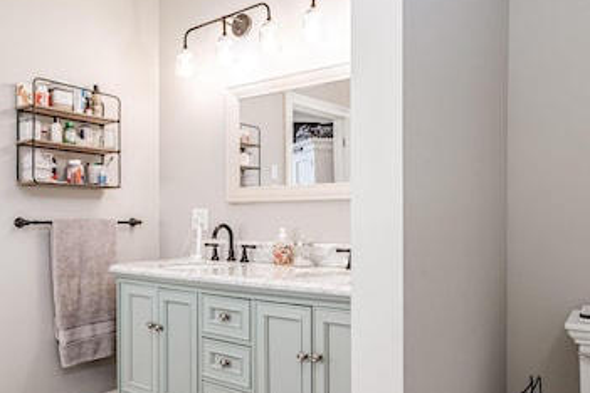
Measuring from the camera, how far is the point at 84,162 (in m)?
2.61

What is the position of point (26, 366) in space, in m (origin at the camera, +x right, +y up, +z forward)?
(-1.27, -0.81, 2.36)

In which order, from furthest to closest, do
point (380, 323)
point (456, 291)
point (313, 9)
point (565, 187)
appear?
point (313, 9) → point (565, 187) → point (456, 291) → point (380, 323)

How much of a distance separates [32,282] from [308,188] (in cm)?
139

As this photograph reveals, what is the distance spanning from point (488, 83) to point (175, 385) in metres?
1.68

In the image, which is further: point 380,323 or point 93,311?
point 93,311

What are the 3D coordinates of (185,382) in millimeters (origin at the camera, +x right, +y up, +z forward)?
(-450, -767, 2057)

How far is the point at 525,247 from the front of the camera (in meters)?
1.83

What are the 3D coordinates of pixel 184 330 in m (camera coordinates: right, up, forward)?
(-0.46, -0.55, 2.07)

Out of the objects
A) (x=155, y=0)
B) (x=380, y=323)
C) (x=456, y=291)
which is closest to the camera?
(x=380, y=323)

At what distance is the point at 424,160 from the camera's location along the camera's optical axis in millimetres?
1195

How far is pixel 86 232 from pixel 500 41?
203cm

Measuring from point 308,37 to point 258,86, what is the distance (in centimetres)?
42

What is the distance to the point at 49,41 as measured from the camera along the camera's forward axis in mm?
2481

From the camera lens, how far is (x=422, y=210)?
3.89ft

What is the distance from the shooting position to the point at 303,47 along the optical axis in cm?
238

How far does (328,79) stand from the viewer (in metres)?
2.29

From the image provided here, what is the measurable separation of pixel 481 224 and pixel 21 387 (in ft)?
7.10

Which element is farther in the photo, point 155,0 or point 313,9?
point 155,0

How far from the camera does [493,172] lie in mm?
1699

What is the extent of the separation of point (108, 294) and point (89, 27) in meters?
1.39

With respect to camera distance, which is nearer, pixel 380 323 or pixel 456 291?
pixel 380 323

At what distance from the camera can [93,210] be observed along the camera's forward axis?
8.65 ft
